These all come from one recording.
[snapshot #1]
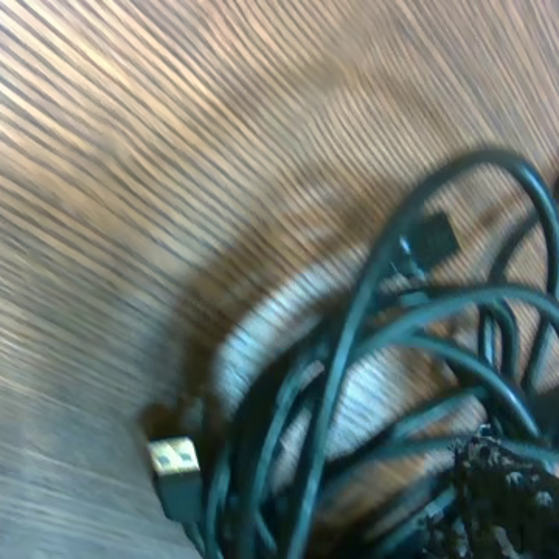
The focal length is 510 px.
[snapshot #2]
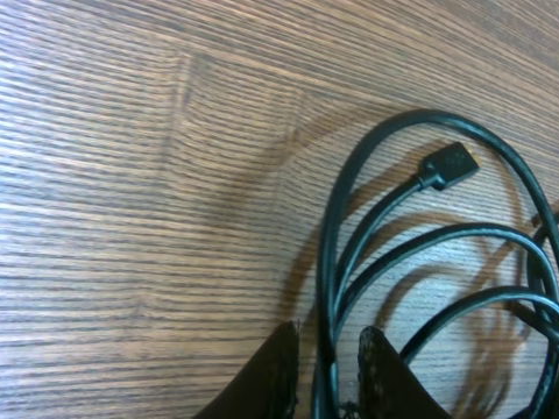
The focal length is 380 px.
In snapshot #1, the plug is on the left.
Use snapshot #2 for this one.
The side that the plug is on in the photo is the right.
